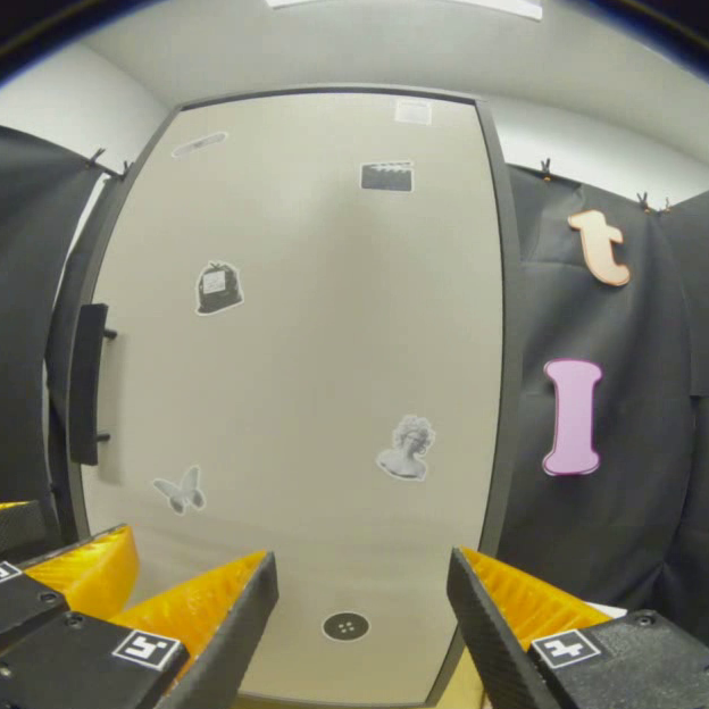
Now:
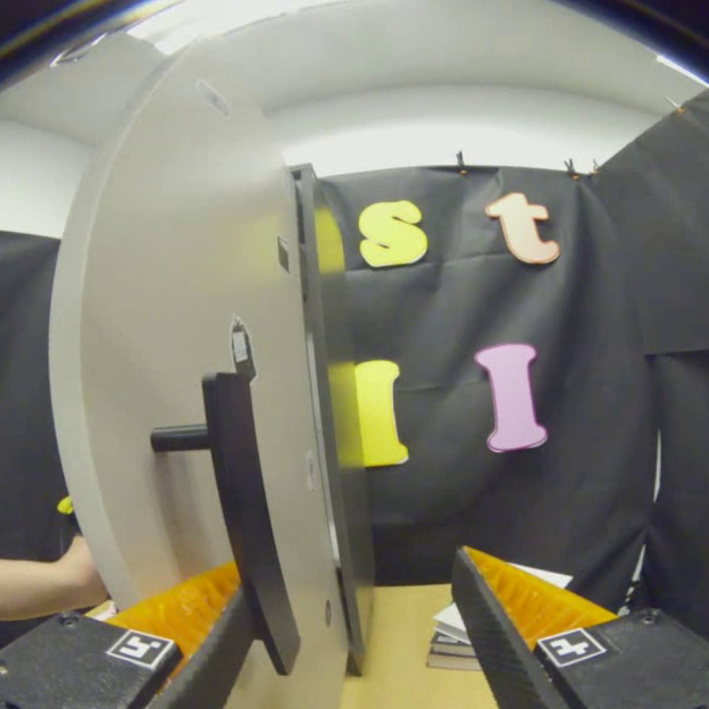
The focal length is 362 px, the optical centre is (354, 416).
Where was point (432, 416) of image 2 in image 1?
hidden
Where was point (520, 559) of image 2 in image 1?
hidden
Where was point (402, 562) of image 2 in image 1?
hidden
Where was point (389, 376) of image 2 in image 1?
hidden
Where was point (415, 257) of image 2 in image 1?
hidden
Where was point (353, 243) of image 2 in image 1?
hidden
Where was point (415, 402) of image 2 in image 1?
hidden
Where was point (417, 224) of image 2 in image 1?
hidden
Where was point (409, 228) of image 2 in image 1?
hidden
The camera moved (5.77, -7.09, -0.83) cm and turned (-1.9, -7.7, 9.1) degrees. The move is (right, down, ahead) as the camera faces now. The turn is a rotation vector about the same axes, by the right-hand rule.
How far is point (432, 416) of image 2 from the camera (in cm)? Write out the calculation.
Match in image 1: hidden, so can't triangulate
Depth ≈ 91.7 cm
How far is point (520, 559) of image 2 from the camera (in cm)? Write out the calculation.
Match in image 1: hidden, so can't triangulate
Depth ≈ 90.6 cm
